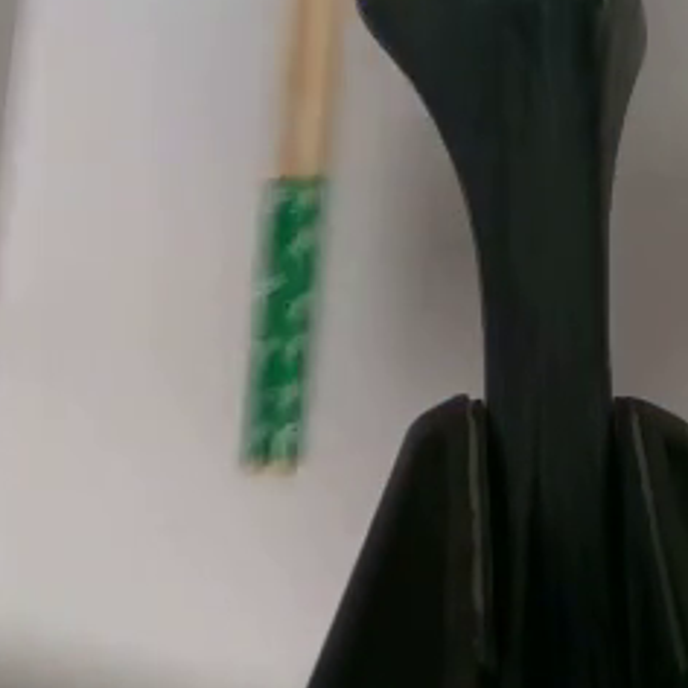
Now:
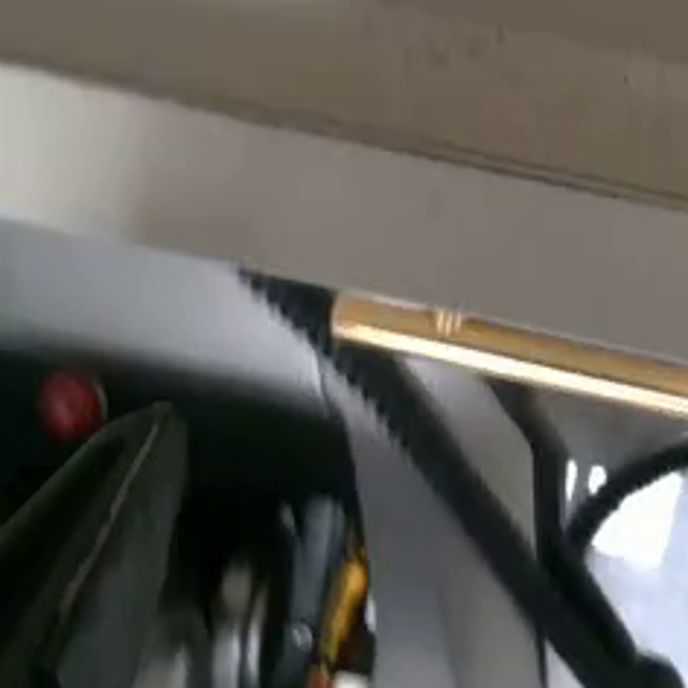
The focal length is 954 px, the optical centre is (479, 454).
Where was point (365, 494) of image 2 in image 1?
out of view
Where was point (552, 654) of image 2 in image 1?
out of view
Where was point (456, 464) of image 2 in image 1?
out of view
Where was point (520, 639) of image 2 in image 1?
out of view
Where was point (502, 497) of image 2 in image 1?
out of view
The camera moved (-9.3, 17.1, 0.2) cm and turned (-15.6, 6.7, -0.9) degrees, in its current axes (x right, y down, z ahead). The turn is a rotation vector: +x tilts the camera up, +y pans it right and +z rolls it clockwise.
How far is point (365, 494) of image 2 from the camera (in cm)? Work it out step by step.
Match in image 1: out of view, so can't triangulate
Depth ≈ 48.2 cm
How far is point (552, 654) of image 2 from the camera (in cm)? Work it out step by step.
Match in image 1: out of view, so can't triangulate
Depth ≈ 54.8 cm
